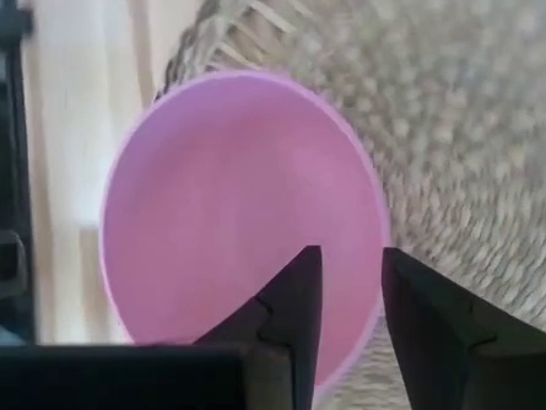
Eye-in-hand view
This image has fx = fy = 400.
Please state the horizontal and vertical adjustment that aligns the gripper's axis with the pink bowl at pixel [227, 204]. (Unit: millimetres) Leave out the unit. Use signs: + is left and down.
+62, +31
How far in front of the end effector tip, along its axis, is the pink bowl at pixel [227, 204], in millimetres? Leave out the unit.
121
